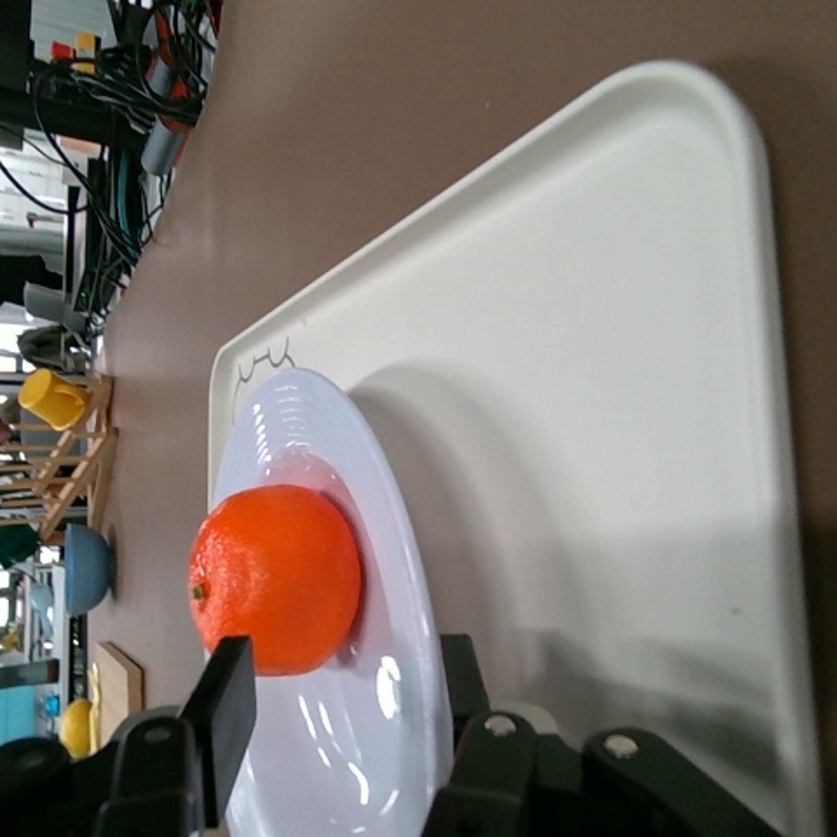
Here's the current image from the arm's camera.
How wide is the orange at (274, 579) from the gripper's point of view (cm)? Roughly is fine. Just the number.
6

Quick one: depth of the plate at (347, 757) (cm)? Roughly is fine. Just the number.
25

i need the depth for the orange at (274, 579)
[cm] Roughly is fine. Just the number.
24

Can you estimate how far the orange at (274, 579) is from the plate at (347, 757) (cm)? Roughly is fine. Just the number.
8

